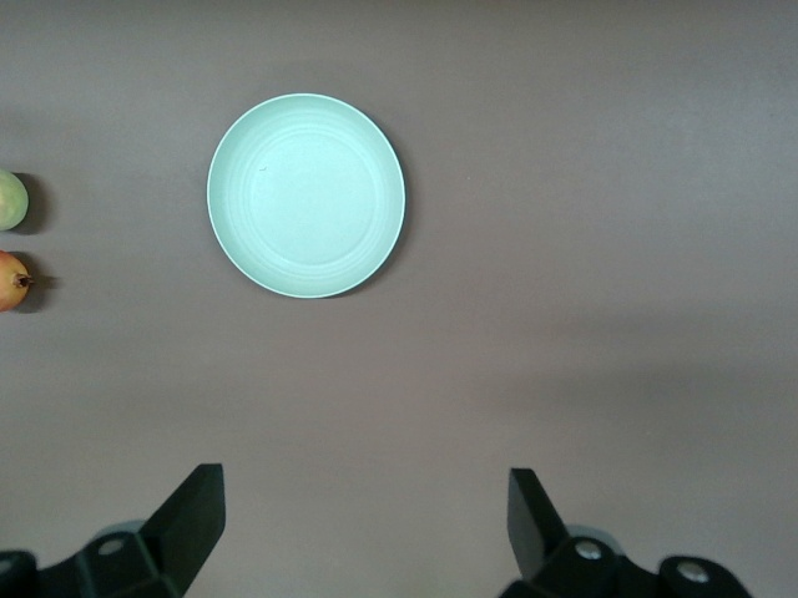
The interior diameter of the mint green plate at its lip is 20.6 centimetres.
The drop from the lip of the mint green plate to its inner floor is 1.6 centimetres.
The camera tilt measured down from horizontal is 80 degrees.
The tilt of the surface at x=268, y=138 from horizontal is 13 degrees.
